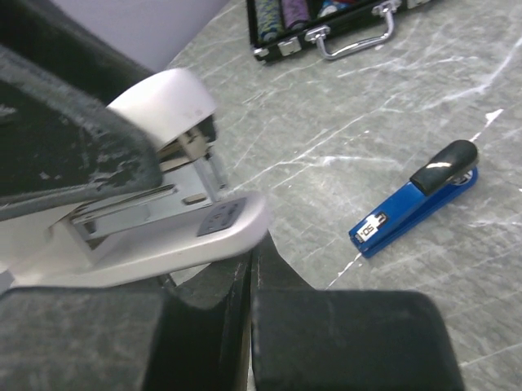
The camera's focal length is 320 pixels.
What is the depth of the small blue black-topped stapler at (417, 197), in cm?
29.9
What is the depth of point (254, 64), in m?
0.526
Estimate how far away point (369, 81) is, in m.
0.431
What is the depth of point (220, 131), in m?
0.502
